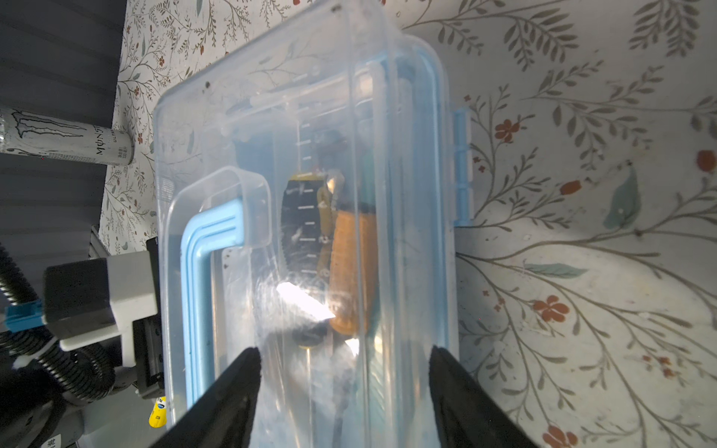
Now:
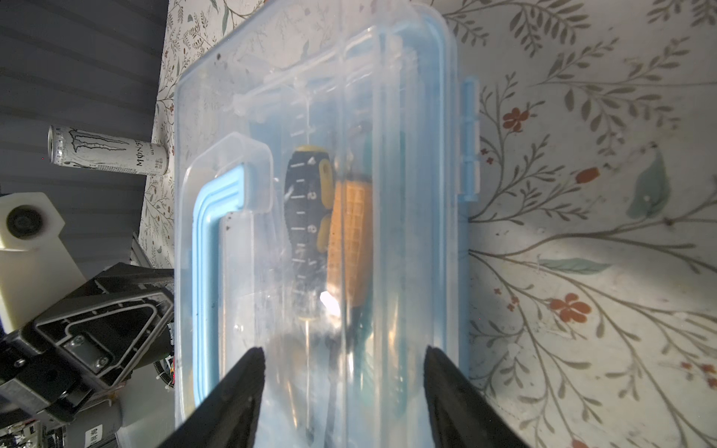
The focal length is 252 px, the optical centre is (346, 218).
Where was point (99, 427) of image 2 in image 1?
[57, 437]
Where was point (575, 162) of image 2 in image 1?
[560, 175]
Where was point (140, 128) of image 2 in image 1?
[98, 111]
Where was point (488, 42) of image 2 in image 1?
[483, 52]
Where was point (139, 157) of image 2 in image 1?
[99, 145]
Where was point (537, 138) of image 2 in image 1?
[527, 150]
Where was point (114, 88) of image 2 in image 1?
[65, 64]
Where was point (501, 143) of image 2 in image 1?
[493, 152]
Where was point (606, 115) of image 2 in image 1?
[589, 133]
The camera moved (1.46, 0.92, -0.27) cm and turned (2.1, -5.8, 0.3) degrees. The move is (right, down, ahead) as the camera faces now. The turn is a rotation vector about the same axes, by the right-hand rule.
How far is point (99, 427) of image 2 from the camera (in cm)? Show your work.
Match in image 1: (57, 437)
Lens distortion: small, but non-square pixels can throw off triangulation
Depth by eye ≈ 63.6 cm
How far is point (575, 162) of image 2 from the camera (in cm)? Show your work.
Match in image 1: (560, 175)
Lens distortion: small
Without the rotation = (560, 175) rotated by (-2.1, 5.8, -0.3) degrees = (606, 179)
Shift in x = 606 - 575 = 31 px
Pixels from centre = 606 - 346 = 260 px
Depth = (focal length * move right - pixels from centre * move ahead) / shift = (252 * 1.46 - 260 * (-0.27)) / 31 = (367.92 - (-70.2)) / 31 = 438.12 / 31 = 14.1 cm
